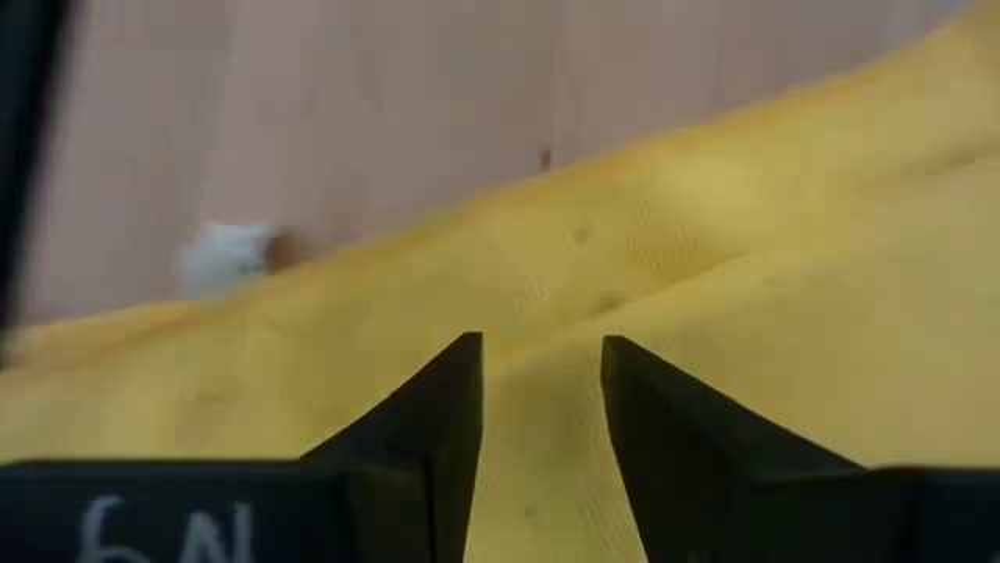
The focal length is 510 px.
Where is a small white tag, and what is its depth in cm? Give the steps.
Pixel: (232, 255)
Endpoints: (178, 260), (269, 260)
Size in pixels = 269 − 178 = 91 px
Actual size ≈ 2.6 cm
Distance from the camera = focal length × actual size / size in pixels = 510 × 2.6 / 91 = 14.6 cm
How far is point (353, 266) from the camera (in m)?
0.135
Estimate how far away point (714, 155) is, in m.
0.136
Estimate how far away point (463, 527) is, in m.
0.084
